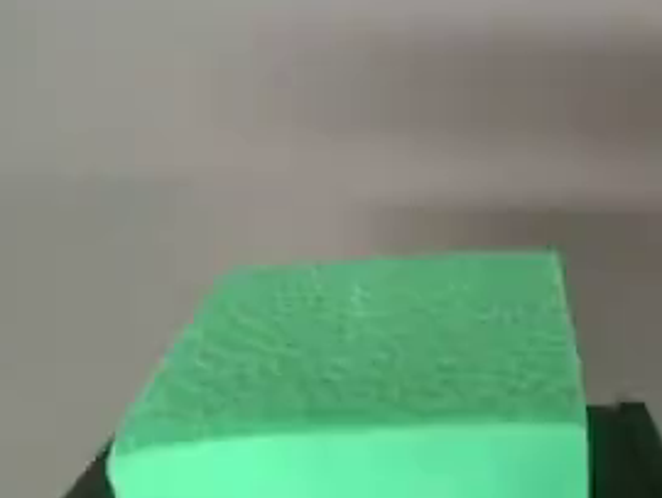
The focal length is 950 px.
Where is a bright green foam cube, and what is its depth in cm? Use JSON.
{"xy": [354, 457], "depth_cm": 10.7}
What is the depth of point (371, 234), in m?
0.282
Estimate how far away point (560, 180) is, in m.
0.275
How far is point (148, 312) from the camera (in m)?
0.293
